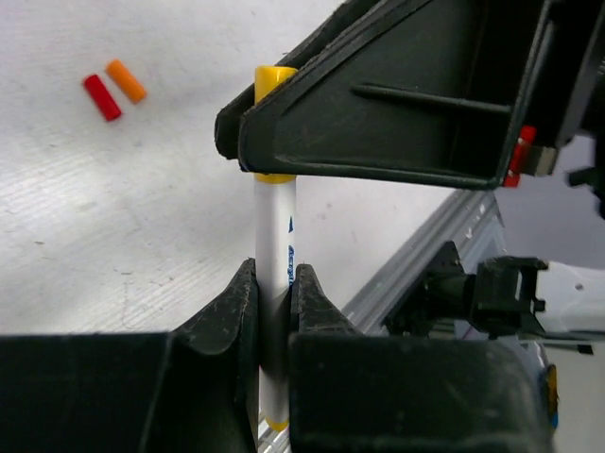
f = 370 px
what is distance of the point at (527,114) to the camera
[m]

approx. 0.113 m

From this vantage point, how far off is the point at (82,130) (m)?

approx. 0.254 m

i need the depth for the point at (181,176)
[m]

approx. 0.299 m

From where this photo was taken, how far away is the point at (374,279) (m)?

approx. 0.450 m

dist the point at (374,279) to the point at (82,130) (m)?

approx. 0.338 m

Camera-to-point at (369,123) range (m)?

approx. 0.102 m

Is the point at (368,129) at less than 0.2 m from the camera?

yes

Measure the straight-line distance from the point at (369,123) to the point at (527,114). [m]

approx. 0.053 m

